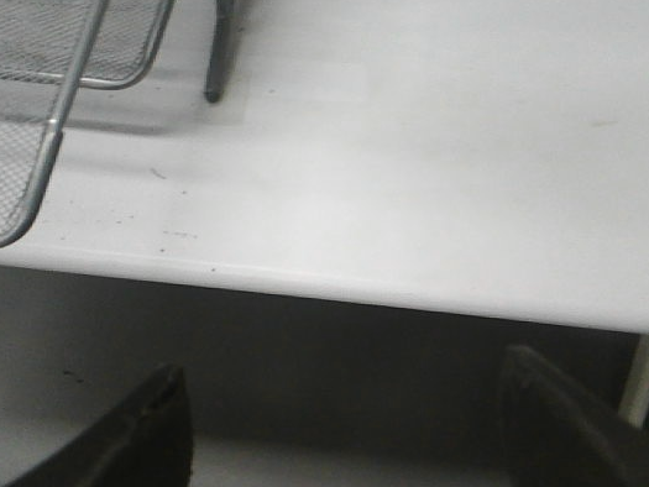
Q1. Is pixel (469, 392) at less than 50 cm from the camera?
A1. No

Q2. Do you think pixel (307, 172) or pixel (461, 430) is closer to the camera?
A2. Pixel (307, 172) is in front.

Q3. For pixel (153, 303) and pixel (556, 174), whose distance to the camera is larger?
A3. Probably pixel (153, 303).

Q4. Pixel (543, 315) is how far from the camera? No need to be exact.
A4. 34 cm or so.

